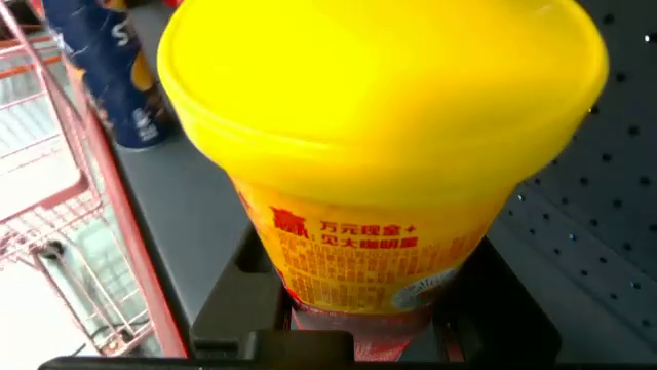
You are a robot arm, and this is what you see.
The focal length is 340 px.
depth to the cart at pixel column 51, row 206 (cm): 59.6
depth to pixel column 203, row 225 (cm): 31.0
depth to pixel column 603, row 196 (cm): 25.3
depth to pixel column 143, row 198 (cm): 32.5
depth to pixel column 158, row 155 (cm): 36.1
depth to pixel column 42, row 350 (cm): 104.9
